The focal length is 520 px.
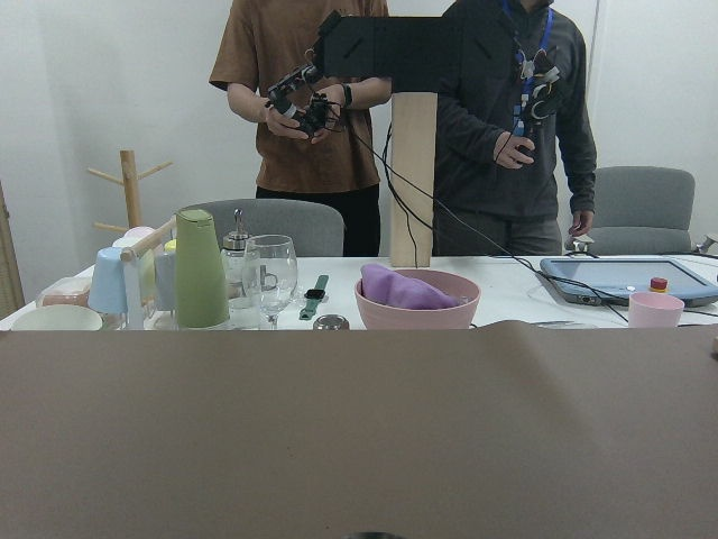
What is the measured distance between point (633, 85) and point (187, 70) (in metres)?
2.022

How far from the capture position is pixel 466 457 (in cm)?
41.3

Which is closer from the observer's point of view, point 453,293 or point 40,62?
point 453,293

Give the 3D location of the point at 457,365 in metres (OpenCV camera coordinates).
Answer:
(0.104, 0.099, 0.556)

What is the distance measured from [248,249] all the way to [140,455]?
33.2 centimetres

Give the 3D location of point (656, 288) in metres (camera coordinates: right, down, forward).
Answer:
(0.559, 0.029, 0.980)

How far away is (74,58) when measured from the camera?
89.04 inches

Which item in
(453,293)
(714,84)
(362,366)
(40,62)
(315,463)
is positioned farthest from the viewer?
(714,84)

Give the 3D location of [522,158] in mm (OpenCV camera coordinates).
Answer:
(412, -289, 1324)

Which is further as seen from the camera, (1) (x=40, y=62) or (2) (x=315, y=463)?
(1) (x=40, y=62)

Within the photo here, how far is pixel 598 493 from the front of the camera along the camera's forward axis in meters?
0.374

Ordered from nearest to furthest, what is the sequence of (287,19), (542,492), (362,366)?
(542,492) < (362,366) < (287,19)

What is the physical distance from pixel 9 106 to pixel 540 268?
92.59 inches

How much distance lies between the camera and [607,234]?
215.6cm

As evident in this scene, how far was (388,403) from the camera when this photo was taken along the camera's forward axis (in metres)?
0.487

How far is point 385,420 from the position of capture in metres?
0.462

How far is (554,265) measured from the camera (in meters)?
1.157

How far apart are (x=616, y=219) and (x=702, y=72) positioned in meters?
0.901

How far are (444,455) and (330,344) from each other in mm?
224

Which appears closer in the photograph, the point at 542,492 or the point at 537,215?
the point at 542,492

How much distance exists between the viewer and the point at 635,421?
460mm

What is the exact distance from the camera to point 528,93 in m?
1.240

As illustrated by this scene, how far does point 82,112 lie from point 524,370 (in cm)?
242.0
